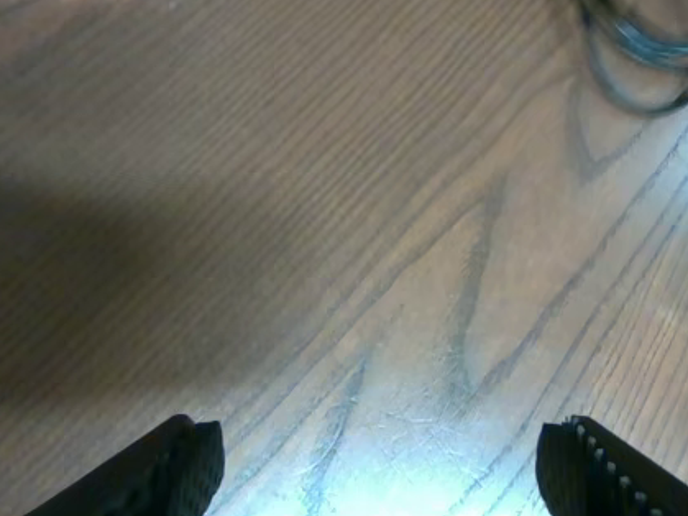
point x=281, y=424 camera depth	0.213 metres
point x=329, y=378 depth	0.221 metres
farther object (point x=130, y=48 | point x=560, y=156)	point x=560, y=156
